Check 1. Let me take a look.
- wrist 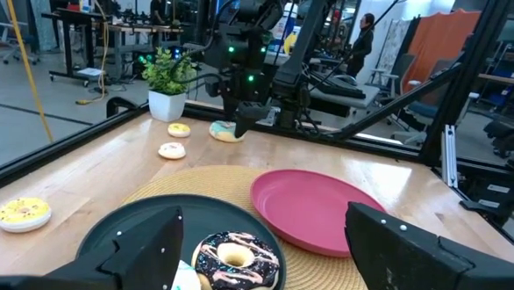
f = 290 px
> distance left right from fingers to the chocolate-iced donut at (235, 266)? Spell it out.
One centimetre to the left.
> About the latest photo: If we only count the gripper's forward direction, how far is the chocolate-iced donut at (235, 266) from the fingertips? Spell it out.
Twelve centimetres.
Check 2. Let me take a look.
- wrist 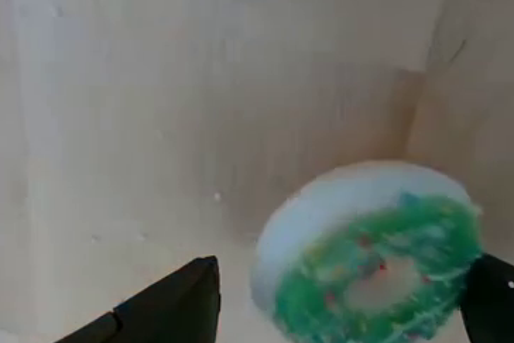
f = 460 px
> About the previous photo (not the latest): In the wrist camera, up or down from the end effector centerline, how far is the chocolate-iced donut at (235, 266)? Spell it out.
Thirteen centimetres down.
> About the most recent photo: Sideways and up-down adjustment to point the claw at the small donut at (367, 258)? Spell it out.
Zero centimetres to the right / one centimetre up.
